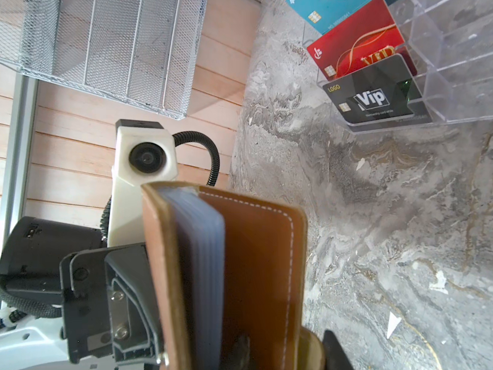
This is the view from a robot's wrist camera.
I need the distance from the fingertips to the red credit card at (366,37). I need it in cm.
18.9 centimeters

Distance from the end of the fingers to the black card at (371,95), please. I need it in cm.
18.3 centimeters

